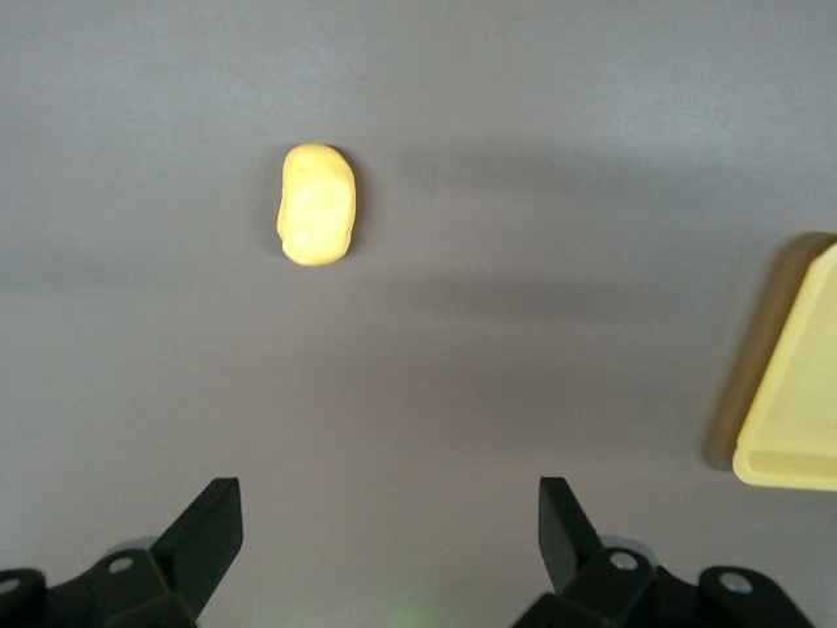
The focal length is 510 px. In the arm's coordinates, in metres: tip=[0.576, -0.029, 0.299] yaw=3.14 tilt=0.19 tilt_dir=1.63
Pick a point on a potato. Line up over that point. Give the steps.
Potato: at (317, 207)
Where the gripper would land: (405, 299)
Gap right in the picture ≈ -0.059 m
Gap up in the picture ≈ 0.083 m
Picture right, in the arm's axes = (cos(yaw), sin(yaw)) = (cos(3.14), sin(3.14)) = (-1.000, 0.002)
Picture up, in the arm's axes = (-sin(yaw), cos(yaw)) = (-0.002, -1.000)
Move = gap right * picture right + gap up * picture up = -0.059 * (-1.000, 0.002) + 0.083 * (-0.002, -1.000) = (0.059, -0.083) m
New position = tip + move = (0.576, -0.029) + (0.059, -0.083) = (0.635, -0.112) m
Length of the move = sqrt(0.059^2 + (-0.083)^2) = 0.102 m
Lined up before the move (within 0.02 m)? 0.102 >= 0.02, so no
